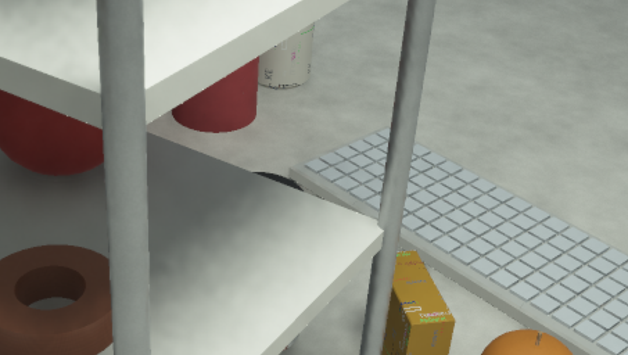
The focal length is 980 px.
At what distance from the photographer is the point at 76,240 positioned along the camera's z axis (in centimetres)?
49.7

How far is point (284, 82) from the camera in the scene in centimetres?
103.6

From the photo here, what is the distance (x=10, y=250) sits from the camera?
48.6 cm

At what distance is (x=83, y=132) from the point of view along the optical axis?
0.510m

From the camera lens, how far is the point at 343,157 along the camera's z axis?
90.4cm

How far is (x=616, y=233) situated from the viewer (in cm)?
86.0

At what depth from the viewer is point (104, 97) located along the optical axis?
278mm

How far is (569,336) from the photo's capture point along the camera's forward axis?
716 mm
